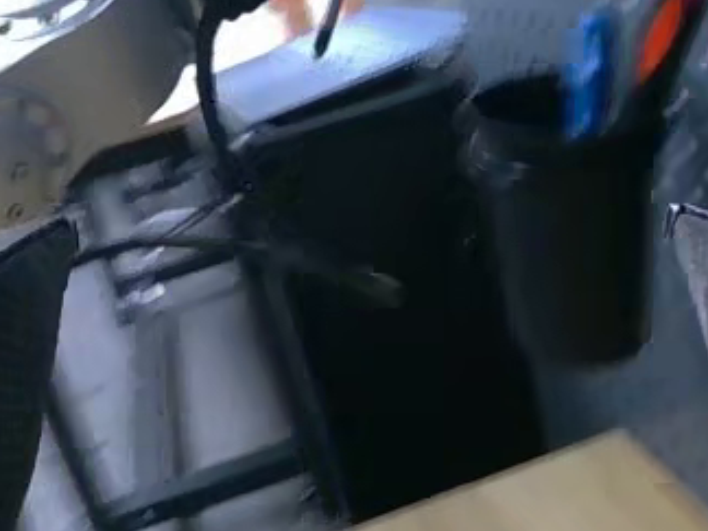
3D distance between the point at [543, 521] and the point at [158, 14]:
42 centimeters
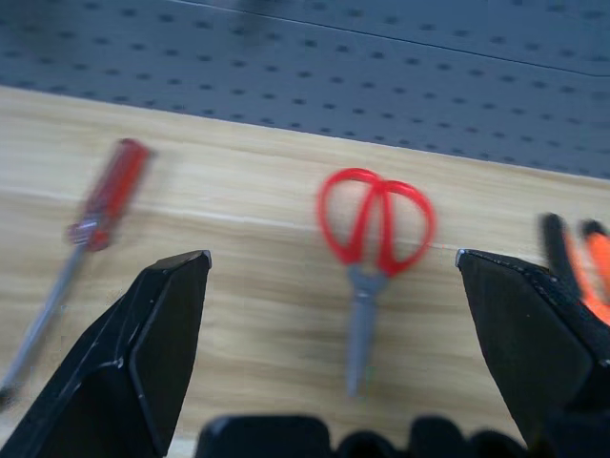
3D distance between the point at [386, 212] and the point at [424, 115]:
9 centimeters
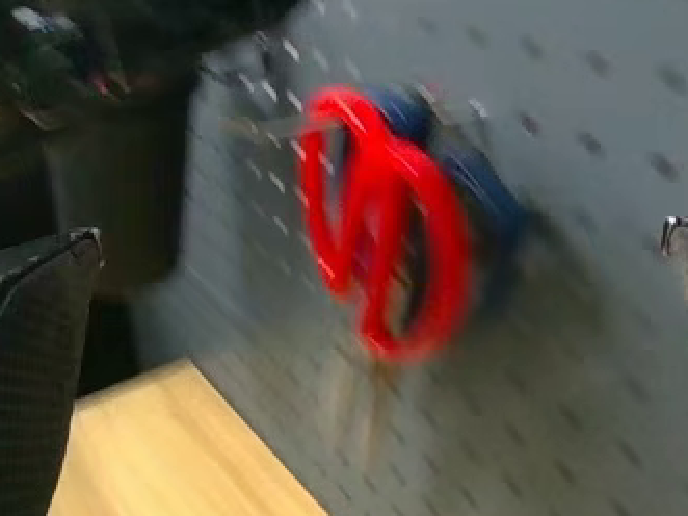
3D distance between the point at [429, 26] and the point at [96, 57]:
13 centimeters
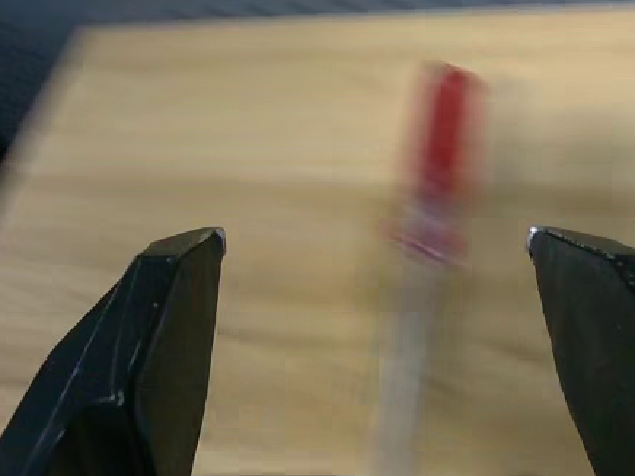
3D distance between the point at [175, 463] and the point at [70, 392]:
2 centimeters
